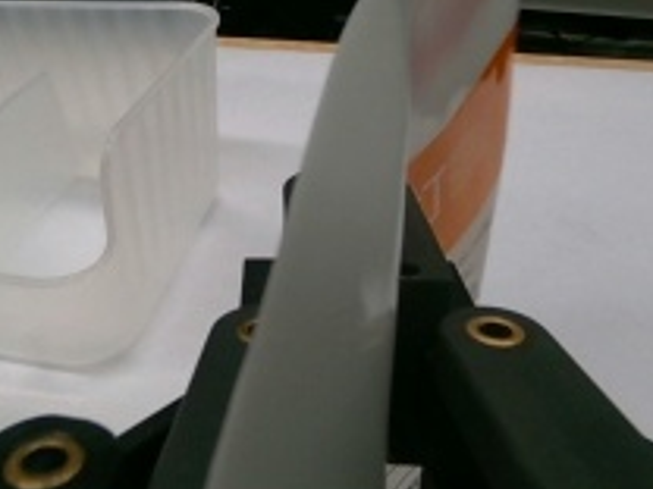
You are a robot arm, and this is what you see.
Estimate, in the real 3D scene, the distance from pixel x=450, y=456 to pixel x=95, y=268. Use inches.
Around 6.5 inches

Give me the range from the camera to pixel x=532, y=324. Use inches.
Around 3.0 inches

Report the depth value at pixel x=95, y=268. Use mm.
Around 215 millimeters

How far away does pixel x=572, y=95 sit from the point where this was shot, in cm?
Around 40.6 centimeters

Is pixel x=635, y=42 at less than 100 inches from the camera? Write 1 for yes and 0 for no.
1

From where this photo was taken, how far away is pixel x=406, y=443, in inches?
Around 3.4 inches

